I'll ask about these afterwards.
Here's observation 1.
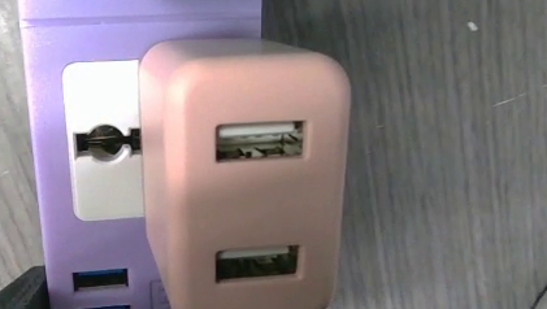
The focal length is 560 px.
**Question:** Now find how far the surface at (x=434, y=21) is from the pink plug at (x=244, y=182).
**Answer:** That's roughly 9.9 cm.

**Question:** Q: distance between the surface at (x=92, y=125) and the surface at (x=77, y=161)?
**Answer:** The distance is about 0.8 cm.

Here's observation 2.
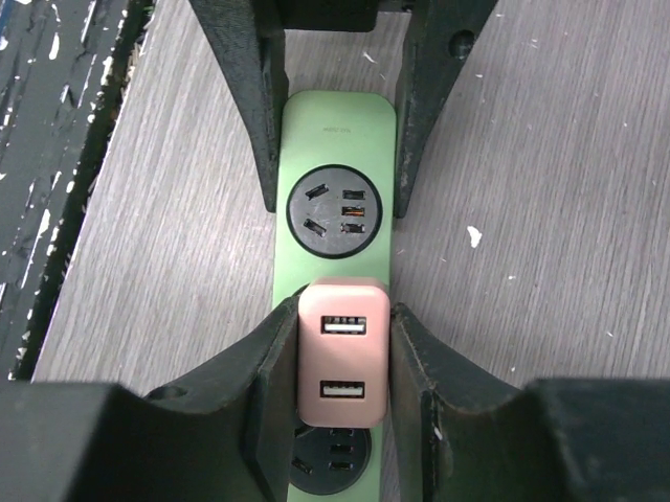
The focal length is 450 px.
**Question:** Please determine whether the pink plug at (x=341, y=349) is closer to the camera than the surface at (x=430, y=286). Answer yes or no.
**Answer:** Yes.

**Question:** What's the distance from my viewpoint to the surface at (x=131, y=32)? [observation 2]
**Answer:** 24.0 cm, roughly.

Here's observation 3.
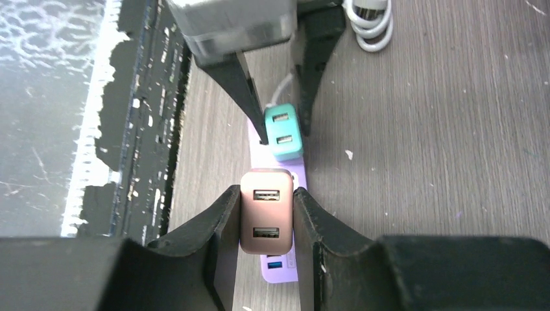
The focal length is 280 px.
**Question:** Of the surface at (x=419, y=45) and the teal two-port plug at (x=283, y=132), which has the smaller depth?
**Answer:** The teal two-port plug at (x=283, y=132).

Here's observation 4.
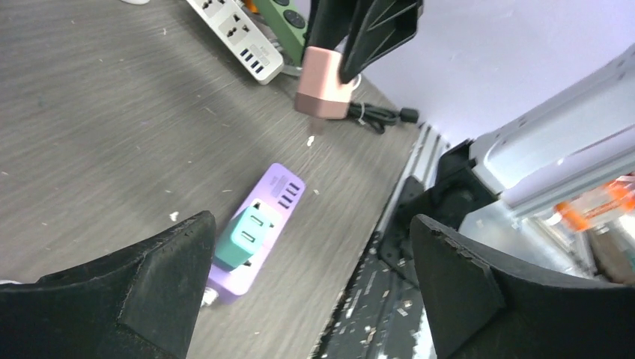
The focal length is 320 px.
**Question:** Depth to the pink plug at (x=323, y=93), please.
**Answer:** The depth is 21.9 cm.

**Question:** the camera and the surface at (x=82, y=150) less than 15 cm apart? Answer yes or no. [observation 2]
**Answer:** No.

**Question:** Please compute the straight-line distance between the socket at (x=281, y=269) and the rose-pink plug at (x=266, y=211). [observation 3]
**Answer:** Close to 13.5 cm.

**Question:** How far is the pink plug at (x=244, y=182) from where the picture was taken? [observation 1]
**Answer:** The depth is 7.6 cm.

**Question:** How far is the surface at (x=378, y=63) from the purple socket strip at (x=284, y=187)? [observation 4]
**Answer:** Around 45.1 cm, point to point.

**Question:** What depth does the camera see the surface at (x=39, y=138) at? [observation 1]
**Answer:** I'd estimate 10.8 cm.

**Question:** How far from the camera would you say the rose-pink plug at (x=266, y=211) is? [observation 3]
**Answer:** Roughly 13.3 cm.

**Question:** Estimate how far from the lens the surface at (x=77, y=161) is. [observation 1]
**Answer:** Maybe 11.1 cm.

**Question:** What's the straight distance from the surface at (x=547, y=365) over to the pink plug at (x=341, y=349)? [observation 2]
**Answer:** The distance is about 14.0 cm.

